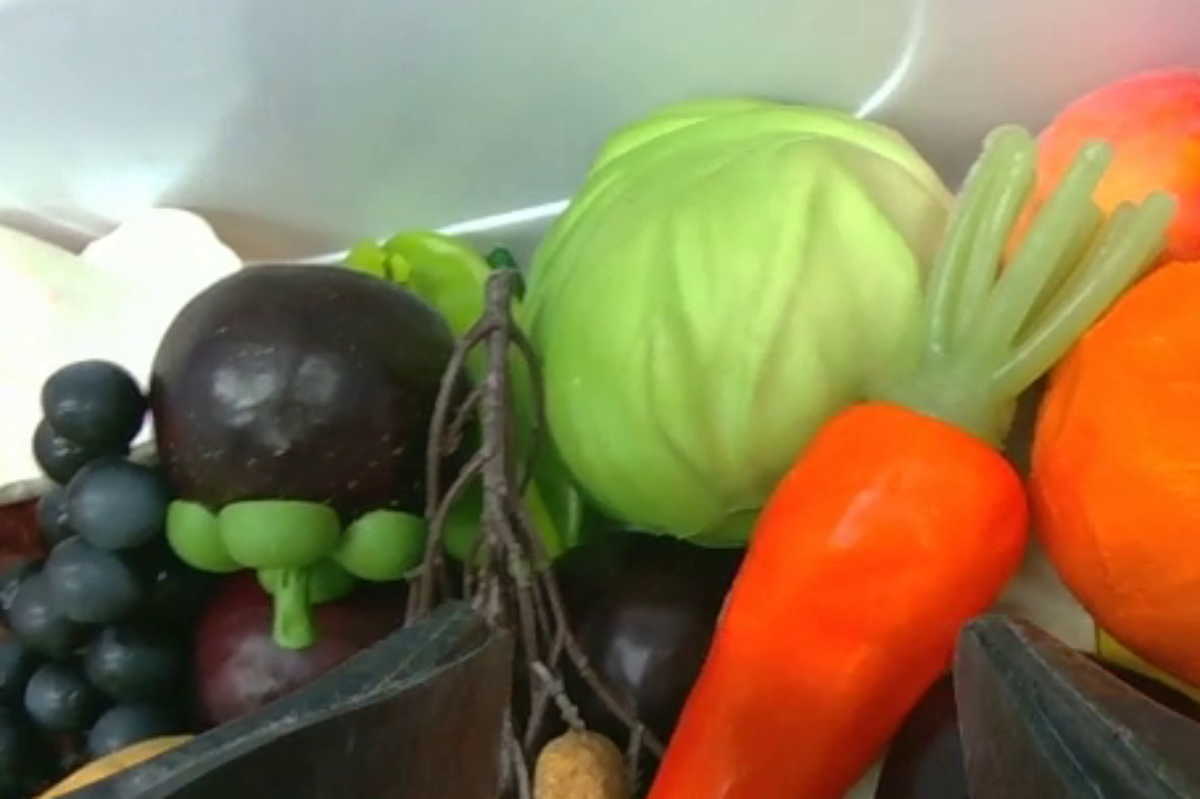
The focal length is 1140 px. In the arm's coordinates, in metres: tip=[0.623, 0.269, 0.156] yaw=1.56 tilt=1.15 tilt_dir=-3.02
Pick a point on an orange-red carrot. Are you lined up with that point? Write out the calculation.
Orange-red carrot: pixel (797, 660)
Going straight down, the gripper lands at: (806, 670)
Error right in the picture ≈ -0.001 m
Error up in the picture ≈ 0.002 m
Picture right, in the arm's axes = (cos(yaw), sin(yaw)) = (cos(1.56), sin(1.56)) = (0.011, 1.000)
Picture up, in the arm's axes = (-sin(yaw), cos(yaw)) = (-1.000, 0.011)
Move = error right × picture right + error up × picture up = -0.001 × (0.011, 1.000) + 0.002 × (-1.000, 0.011) = (-0.002, -0.001) m
Goal = tip + move = (0.623, 0.269) + (-0.002, -0.001) = (0.621, 0.268) m
Distance to move = √((-0.002)² + (-0.001)²) = 0.002 m
Lined up (within 0.02 m)? 0.002 < 0.02, so yes
